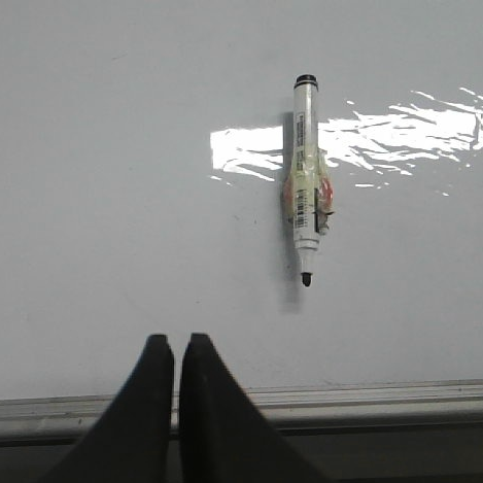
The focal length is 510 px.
Operator: sideways move needed to align with the marker at x=305, y=179?
Robot: 7.8 cm to the right
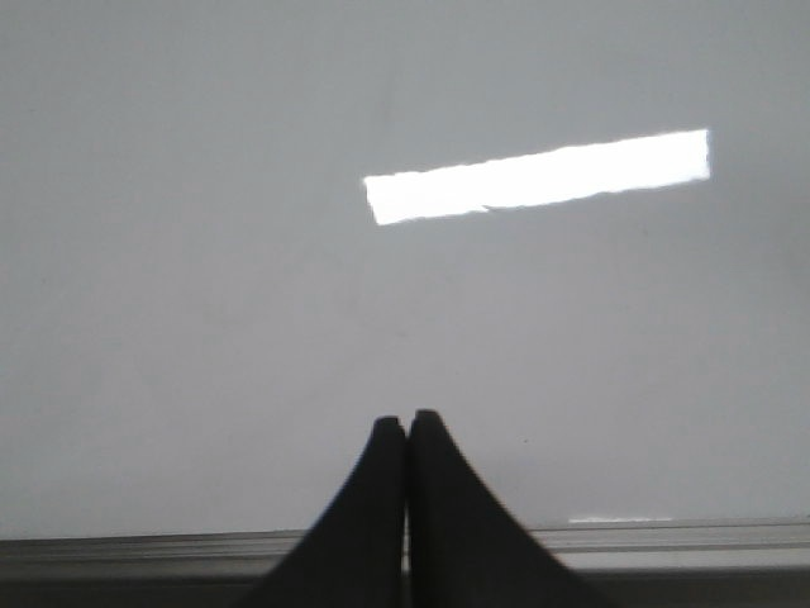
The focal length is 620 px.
Operator: sideways move needed to align with the bare whiteboard at x=191, y=317?
Robot: 10.9 cm to the left
